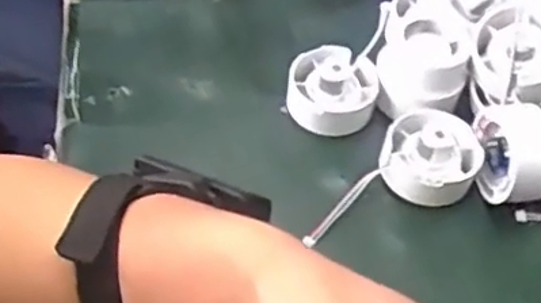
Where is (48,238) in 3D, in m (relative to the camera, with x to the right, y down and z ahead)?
(-0.096, 0.038, 0.330)

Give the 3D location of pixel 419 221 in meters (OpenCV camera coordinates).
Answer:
(0.085, 0.040, 0.446)

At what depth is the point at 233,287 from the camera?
0.967ft

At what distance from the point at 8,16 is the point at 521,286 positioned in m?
0.648

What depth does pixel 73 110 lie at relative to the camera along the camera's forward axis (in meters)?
0.483

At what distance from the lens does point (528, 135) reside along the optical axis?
1.382 feet

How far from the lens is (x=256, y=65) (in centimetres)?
60.9

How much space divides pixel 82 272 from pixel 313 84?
0.208m

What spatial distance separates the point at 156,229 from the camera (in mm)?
319

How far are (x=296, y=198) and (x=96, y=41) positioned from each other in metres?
0.216

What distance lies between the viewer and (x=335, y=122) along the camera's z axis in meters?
0.473

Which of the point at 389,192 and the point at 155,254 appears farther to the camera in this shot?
the point at 389,192

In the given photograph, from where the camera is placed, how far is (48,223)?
0.335 metres

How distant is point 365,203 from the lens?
1.428 ft

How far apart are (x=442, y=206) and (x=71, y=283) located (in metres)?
0.219

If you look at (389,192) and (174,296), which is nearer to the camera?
(174,296)

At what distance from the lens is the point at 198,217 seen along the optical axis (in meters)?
0.320

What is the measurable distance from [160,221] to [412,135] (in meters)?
0.195

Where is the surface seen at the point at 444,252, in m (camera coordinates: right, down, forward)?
(0.097, 0.057, 0.435)

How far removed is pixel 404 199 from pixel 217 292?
0.180 metres
